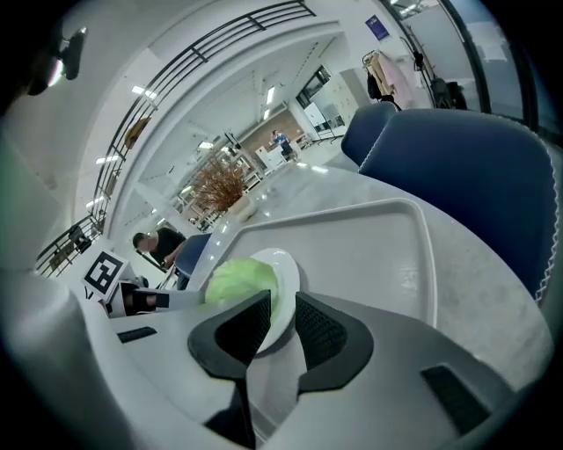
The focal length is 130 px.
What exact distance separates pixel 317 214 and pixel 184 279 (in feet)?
5.83

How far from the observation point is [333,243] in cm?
16.3

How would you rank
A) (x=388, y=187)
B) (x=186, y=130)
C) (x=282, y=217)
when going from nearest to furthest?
(x=388, y=187) < (x=282, y=217) < (x=186, y=130)

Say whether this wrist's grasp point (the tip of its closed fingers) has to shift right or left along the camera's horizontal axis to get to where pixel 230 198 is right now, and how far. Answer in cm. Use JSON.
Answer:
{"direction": "left", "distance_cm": 17.4}

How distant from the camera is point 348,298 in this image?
0.11 meters

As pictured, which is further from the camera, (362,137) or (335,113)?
(335,113)

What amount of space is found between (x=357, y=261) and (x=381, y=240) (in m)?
0.03

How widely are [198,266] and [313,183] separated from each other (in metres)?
0.56

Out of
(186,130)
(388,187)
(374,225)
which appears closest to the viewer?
(374,225)

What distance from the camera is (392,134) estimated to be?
0.585ft

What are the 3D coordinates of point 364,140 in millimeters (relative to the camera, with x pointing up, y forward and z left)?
(383, 464, -357)

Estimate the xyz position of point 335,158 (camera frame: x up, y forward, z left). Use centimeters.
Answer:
(174.9, 299.7, -133.6)

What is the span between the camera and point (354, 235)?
0.491 feet

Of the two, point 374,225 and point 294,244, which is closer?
point 374,225

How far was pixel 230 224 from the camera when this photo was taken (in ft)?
2.03

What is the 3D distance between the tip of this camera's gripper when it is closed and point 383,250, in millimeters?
113

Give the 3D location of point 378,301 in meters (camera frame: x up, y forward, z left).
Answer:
(-0.061, 0.088, -0.080)

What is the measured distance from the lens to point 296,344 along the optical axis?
101 millimetres

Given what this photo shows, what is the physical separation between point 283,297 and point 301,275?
3.5 cm

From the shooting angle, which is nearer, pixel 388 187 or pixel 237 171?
pixel 388 187

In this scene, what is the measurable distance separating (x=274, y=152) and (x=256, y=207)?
504.4cm

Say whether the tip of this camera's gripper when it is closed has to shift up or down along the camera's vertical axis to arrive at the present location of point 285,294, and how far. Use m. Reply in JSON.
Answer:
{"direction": "down", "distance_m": 0.026}

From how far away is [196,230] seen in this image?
108.38 inches

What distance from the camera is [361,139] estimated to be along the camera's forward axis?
478 mm

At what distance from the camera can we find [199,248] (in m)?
0.74

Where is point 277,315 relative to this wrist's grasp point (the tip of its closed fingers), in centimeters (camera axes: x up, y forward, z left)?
(-4.5, 2.8, -0.2)

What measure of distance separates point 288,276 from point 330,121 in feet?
19.10
